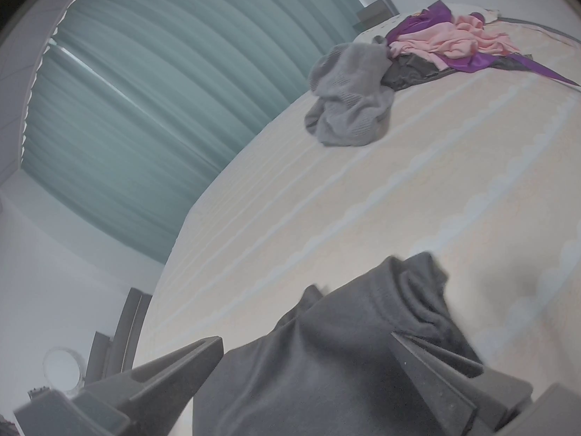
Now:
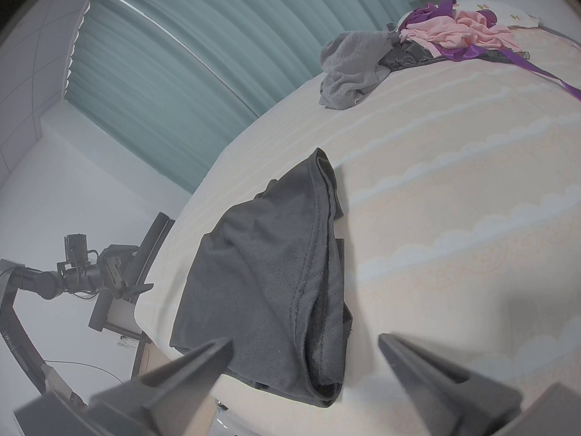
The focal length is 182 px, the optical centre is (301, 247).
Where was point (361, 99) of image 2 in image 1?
[383, 129]
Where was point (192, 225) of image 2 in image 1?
[172, 324]
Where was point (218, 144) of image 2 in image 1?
[182, 206]
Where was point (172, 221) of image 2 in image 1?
[147, 297]
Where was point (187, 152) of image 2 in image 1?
[151, 218]
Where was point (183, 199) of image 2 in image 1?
[155, 271]
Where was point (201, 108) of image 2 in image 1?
[159, 170]
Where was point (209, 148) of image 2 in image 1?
[173, 211]
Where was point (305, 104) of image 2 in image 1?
[283, 147]
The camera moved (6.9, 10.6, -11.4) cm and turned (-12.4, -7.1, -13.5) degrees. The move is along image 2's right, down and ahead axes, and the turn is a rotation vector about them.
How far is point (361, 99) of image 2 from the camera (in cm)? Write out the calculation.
In image 1: (383, 129)
Lens distortion: too large to triangulate
Depth ≈ 27.9 cm
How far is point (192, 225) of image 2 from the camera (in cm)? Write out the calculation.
In image 1: (172, 324)
Lens distortion: too large to triangulate
Depth ≈ 57.1 cm
